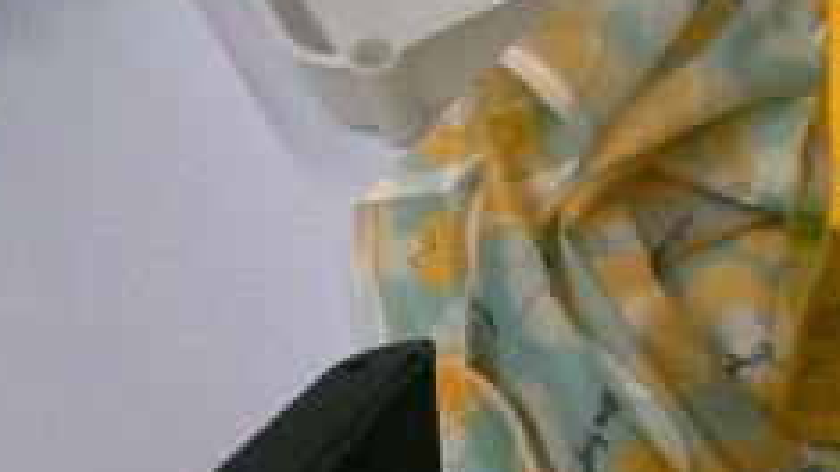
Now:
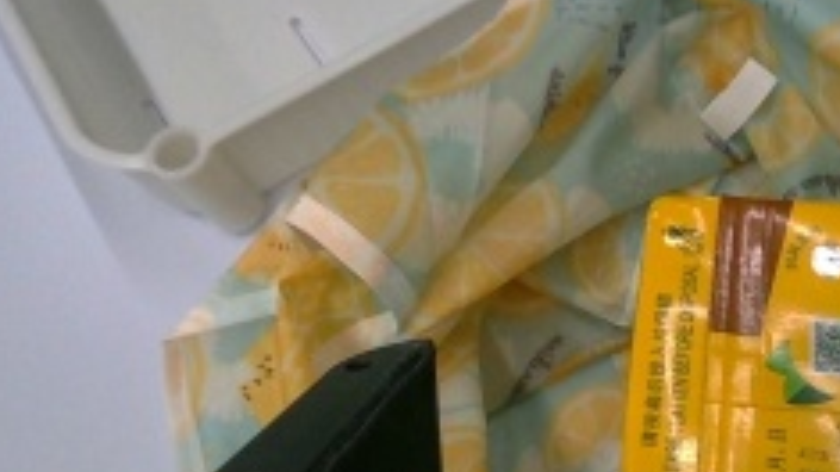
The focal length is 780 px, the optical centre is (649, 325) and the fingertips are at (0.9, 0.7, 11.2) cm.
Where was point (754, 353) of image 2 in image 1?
out of view
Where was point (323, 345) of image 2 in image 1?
[509, 185]
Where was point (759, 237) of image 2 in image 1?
out of view
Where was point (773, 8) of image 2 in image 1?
out of view
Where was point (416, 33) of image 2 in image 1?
out of view
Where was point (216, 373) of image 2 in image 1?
[390, 241]
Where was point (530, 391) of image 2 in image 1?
[665, 262]
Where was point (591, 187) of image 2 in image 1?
[731, 72]
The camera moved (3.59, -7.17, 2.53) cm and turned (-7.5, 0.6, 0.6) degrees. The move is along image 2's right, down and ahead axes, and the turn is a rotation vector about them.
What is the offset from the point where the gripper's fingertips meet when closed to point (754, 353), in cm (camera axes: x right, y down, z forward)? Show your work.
Match in image 1: out of view, so can't triangulate
Depth by eye ≈ 11.9 cm
Right of the camera = (x - centre x) · depth / focal length = (754 - 649) · 11.9 / 780 = 1.6 cm
Down from the camera = (y - centre y) · depth / focal length = (353 - 325) · 11.9 / 780 = 0.4 cm
From the fingertips = (right, down, depth) - fingertips = (1.6, 0.4, 11.9) - (0.9, 0.7, 11.2) = (0.7, -0.3, 0.7) cm
If I closed now, would that point be between the fingertips? maybe
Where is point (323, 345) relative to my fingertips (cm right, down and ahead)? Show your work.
Match in image 1: (509, 185)
Lens distortion: small
Without the rotation = (509, 185) rotated by (7.5, -0.6, -0.6) degrees = (494, 78)
Parallax in y = 78 - 345 = -267 px
Pixels from centre = 78 - 325 = -247 px
Depth = (focal length · move down - pixels from centre · move ahead) / parallax = (780 · (-7.17) - (-247) · 2.53) / (-267) = (-5592.6 - (-624.91)) / (-267) = -4967.69 / (-267) = 18.6 cm
Right of the camera = (x - centre x) · depth / focal length = (323 - 649) · 18.6 / 780 = -7.8 cm
Down from the camera = (y - centre y) · depth / focal length = (345 - 325) · 18.6 / 780 = 0.5 cm
From the fingertips = (right, down, depth) - fingertips = (-7.8, 0.5, 18.6) - (0.9, 0.7, 11.2) = (-8.7, -0.2, 7.4) cm
If I closed now, would that point be between the fingertips? no
